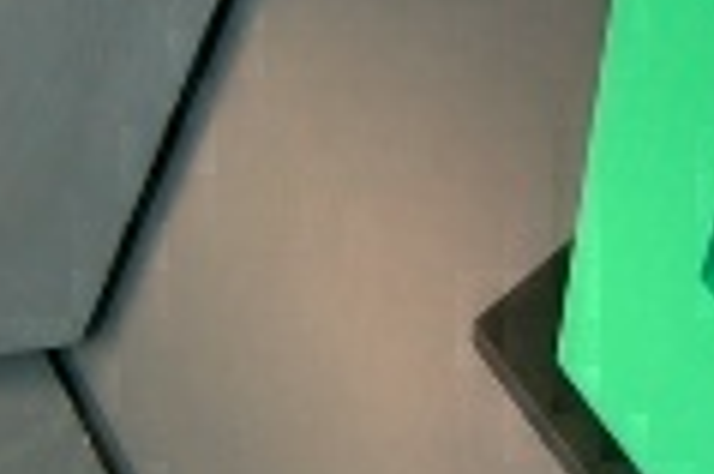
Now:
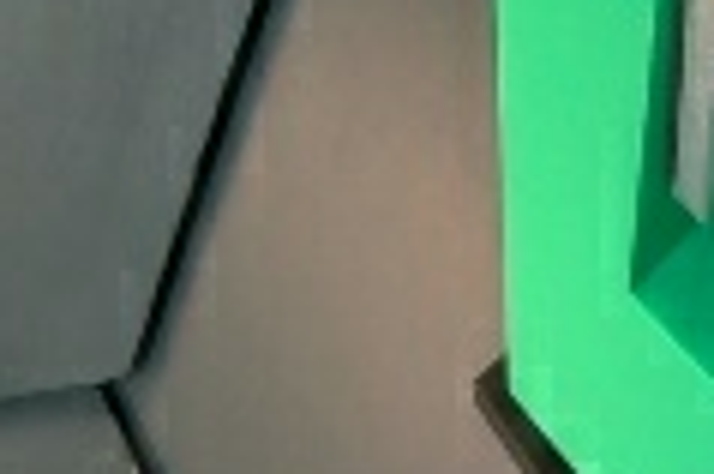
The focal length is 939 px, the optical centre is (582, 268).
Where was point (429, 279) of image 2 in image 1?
[410, 238]
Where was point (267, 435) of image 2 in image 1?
[232, 398]
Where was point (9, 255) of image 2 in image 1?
out of view
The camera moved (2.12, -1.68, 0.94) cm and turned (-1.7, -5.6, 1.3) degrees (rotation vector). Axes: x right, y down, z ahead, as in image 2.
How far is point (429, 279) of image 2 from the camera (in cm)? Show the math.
Same point in image 1: (410, 238)
Lens distortion: small
With the camera's turn undone = (410, 238) rotated by (1.7, 5.6, -1.3) degrees = (502, 213)
Disparity in x = 502 - 429 = 73 px
Pixels from centre = 502 - 582 = -80 px
Depth = (focal length * move right - pixels from centre * move ahead) / disparity = (939 * 2.12 - (-80) * 0.94) / 73 = (1990.68 - (-75.2)) / 73 = 2065.88 / 73 = 28.3 cm
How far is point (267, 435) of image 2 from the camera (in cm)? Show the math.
Same point in image 1: (232, 398)
Lens distortion: small, but non-square pixels can throw off triangulation
Depth by eye ~ 32.1 cm
